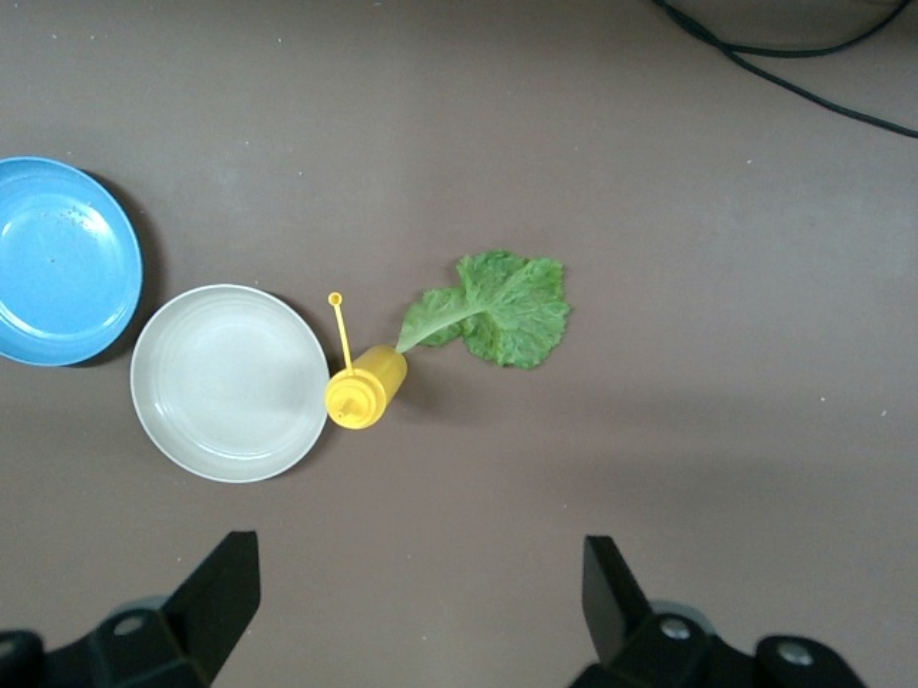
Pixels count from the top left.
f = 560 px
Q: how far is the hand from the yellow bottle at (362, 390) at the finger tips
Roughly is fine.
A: 0.26m away.
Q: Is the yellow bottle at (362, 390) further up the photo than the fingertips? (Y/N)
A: Y.
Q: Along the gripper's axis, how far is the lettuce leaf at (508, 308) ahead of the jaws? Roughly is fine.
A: Estimated 0.38m.
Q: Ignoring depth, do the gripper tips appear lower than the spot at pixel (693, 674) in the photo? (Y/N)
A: N.
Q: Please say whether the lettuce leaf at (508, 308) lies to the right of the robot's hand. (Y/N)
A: Y
